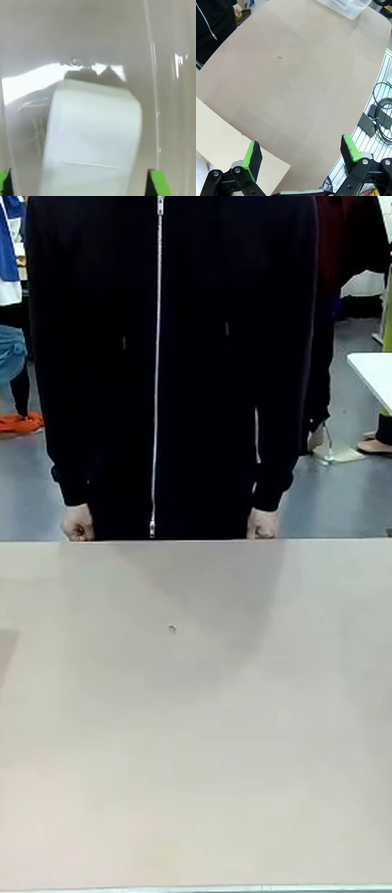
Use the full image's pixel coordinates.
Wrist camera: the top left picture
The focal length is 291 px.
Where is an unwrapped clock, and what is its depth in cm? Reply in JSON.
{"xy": [86, 163], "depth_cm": 15.2}
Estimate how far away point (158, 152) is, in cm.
22.0
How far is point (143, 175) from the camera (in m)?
0.22
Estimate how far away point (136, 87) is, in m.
0.21
